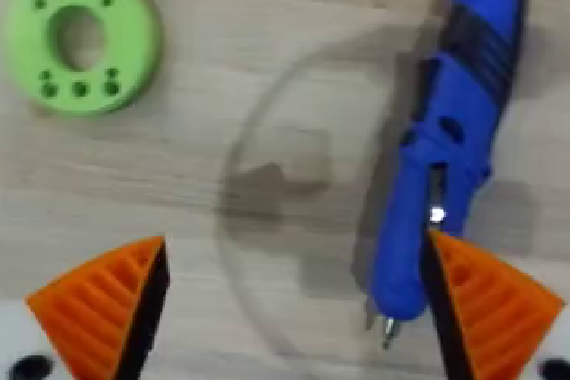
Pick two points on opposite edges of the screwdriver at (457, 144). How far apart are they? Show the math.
Real size ≈ 4.7 cm
Opposite edges: (406, 132), (490, 153)
Apparent size = sqrt((490 - 406)^2 + (153 - 132)^2) = 87 px
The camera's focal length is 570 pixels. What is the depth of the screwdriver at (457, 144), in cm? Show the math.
Distance from the camera = focal length * real size / apparent size = 570 * 4.7 / 87 = 30.8 cm
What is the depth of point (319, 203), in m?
0.36
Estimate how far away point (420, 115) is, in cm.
31.9
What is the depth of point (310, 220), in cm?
36.7
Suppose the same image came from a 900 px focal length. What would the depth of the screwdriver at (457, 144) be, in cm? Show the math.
Distance from the camera = focal length * real size / apparent size = 900 * 4.7 / 87 = 48.6 cm
